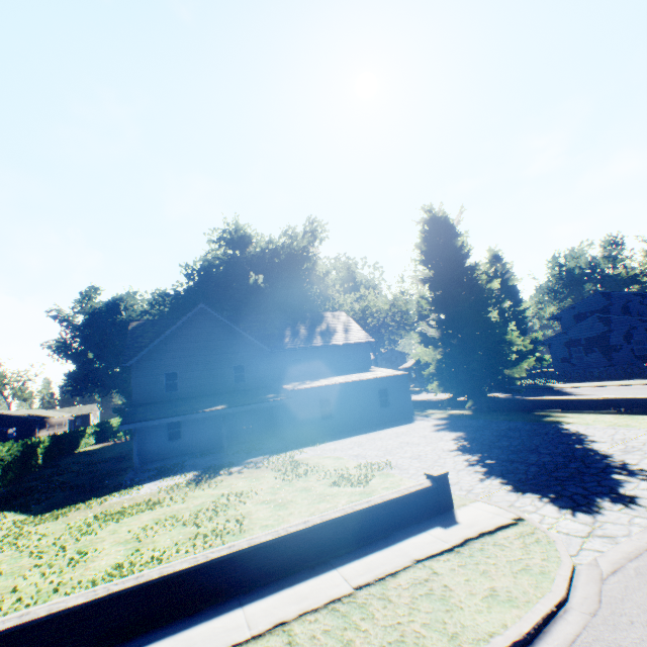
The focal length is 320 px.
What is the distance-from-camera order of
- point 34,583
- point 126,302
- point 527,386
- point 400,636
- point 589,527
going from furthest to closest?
point 126,302, point 527,386, point 34,583, point 589,527, point 400,636

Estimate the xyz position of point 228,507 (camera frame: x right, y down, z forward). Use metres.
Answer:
(-3.14, 6.14, 10.76)

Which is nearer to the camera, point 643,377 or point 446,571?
point 446,571

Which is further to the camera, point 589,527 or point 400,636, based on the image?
point 589,527

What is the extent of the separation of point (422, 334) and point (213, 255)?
45046 mm

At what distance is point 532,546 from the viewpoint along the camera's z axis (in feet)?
19.8

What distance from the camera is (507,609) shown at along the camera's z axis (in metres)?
4.62

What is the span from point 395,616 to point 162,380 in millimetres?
23284

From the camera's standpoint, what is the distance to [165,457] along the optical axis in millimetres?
23062

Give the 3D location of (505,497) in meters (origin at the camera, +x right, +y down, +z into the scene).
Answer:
(4.75, 4.54, 8.43)

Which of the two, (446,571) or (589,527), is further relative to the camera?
(589,527)

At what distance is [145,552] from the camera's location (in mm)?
8352

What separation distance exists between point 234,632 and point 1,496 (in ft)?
67.7

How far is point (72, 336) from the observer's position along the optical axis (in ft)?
212

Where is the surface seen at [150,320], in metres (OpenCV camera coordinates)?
(-15.59, -0.23, 29.09)

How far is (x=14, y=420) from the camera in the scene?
55.7 m

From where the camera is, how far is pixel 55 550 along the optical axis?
932 cm

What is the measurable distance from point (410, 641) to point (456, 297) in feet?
70.4

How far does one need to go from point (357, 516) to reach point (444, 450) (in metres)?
8.40

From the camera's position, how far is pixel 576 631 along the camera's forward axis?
421 centimetres

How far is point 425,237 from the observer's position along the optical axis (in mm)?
24891

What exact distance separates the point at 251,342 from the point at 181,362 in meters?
5.58

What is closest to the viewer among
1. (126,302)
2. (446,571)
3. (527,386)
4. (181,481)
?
(446,571)
